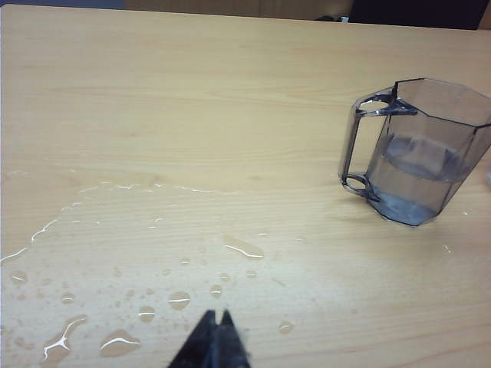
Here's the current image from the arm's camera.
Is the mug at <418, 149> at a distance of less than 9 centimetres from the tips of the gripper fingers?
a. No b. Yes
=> a
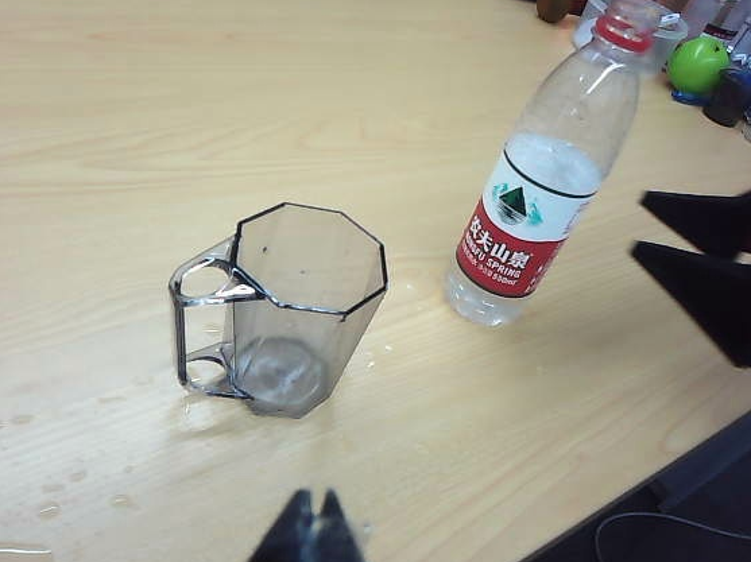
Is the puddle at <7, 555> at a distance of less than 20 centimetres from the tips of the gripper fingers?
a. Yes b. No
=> b
